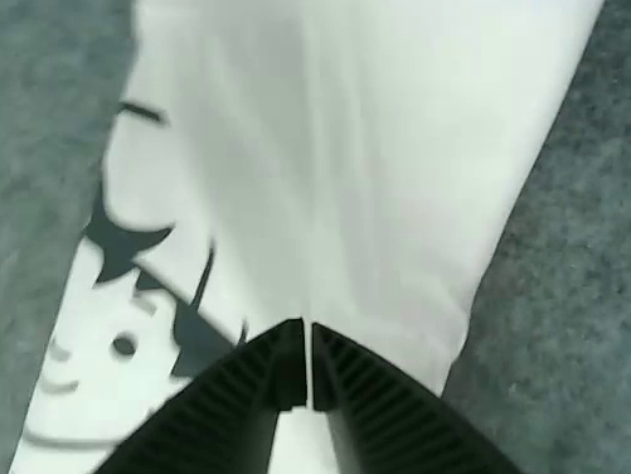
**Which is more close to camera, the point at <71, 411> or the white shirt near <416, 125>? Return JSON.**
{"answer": "white shirt near <416, 125>"}

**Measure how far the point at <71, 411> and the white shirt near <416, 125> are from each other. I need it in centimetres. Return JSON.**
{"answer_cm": 17.2}

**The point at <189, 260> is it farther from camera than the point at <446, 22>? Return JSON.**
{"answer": true}

